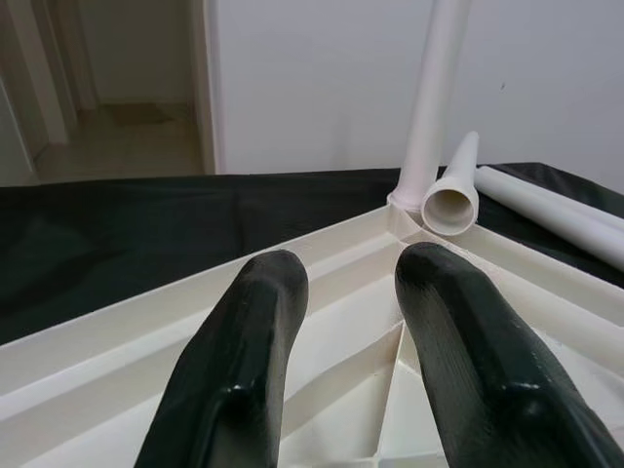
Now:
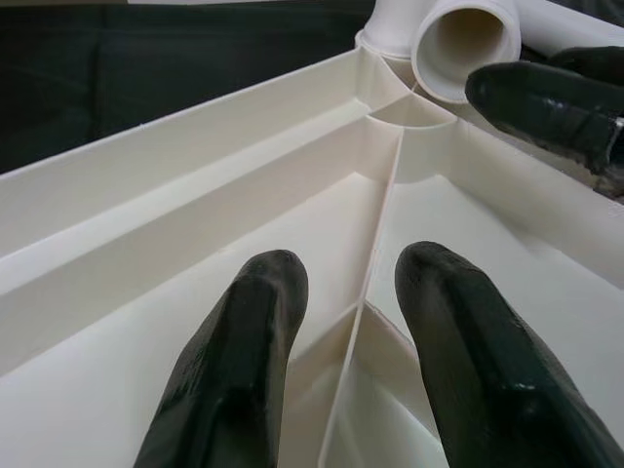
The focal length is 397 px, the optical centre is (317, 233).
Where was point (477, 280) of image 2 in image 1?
on the gripper
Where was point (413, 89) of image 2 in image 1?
[423, 227]
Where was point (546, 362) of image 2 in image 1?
on the gripper
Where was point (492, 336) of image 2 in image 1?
on the gripper
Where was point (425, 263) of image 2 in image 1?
on the gripper
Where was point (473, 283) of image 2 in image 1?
on the gripper
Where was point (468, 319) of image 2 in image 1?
on the gripper
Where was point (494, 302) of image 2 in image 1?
on the gripper
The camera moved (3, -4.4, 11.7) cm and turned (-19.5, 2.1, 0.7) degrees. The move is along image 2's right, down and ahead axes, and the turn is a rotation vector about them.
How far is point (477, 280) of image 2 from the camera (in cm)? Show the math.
Same point in image 1: it moves with the camera, so can't triangulate
Depth: about 7.3 cm
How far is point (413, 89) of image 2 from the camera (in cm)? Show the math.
Same point in image 1: (423, 227)
Lens distortion: small
Corrected for the turn = (423, 227) rotated by (19.5, -2.1, -0.7) degrees = (413, 85)
Disparity in y = 85 - 89 = -4 px, too small to triangulate
Depth: about 20.8 cm
